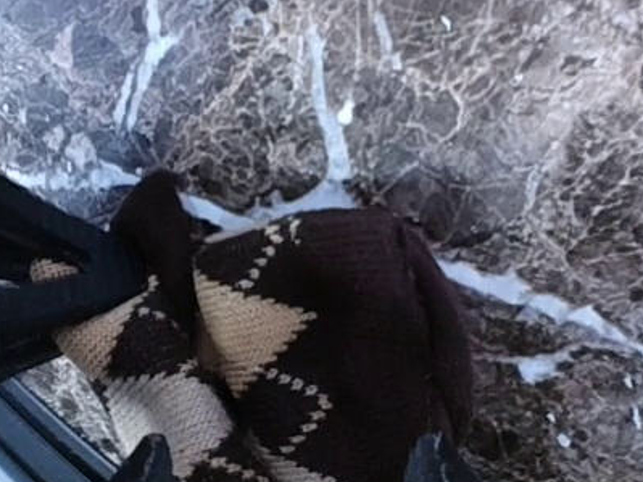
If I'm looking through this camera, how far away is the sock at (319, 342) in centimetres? about 11.3 centimeters
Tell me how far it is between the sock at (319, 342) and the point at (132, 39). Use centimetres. about 9.9 centimeters
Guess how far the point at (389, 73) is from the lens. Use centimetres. about 11.6 centimeters
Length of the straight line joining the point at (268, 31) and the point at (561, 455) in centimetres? about 12.1 centimeters
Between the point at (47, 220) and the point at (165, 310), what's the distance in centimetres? about 3.7 centimeters
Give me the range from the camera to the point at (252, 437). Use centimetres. about 11.2 centimeters
